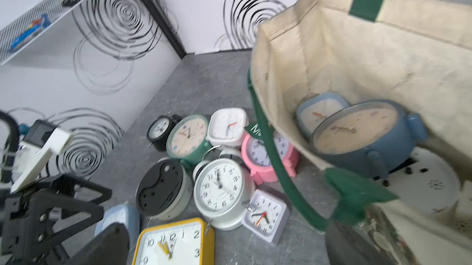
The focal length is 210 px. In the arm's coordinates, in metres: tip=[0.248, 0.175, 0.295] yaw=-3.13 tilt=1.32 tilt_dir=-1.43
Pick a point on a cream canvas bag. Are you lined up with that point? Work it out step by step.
Cream canvas bag: at (395, 63)
Spot straight below the gripper: below the image
Gap right in the image ≈ 0.167 m
Gap up in the image ≈ 0.191 m
Image right, in the arm's axes = (cos(yaw), sin(yaw)) = (cos(-3.13), sin(-3.13)) = (-1.000, -0.012)
Image up, in the arm's axes = (-sin(yaw), cos(yaw)) = (0.012, -1.000)
Move = gap right · image right + gap up · image up = 0.167 · (-1.000, -0.012) + 0.191 · (0.012, -1.000) = (-0.165, -0.193) m
New position = tip + move = (0.248, 0.175) + (-0.165, -0.193) = (0.083, -0.018) m
Length of the move = √((-0.165)² + (-0.193)²) = 0.254 m
Lined up (within 0.02 m)? 0.254 ≥ 0.02, so no
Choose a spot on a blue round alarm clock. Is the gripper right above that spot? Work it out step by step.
Blue round alarm clock: at (362, 132)
Spot straight below the gripper: below the image
Gap right in the image ≈ 0.114 m
Gap up in the image ≈ 0.158 m
Image right, in the arm's axes = (cos(yaw), sin(yaw)) = (cos(-3.13), sin(-3.13)) = (-1.000, -0.012)
Image up, in the arm's axes = (-sin(yaw), cos(yaw)) = (0.012, -1.000)
Move = gap right · image right + gap up · image up = 0.114 · (-1.000, -0.012) + 0.158 · (0.012, -1.000) = (-0.112, -0.159) m
New position = tip + move = (0.248, 0.175) + (-0.112, -0.159) = (0.136, 0.016) m
Length of the move = √((-0.112)² + (-0.159)²) = 0.194 m
Lined up (within 0.02 m)? 0.194 ≥ 0.02, so no
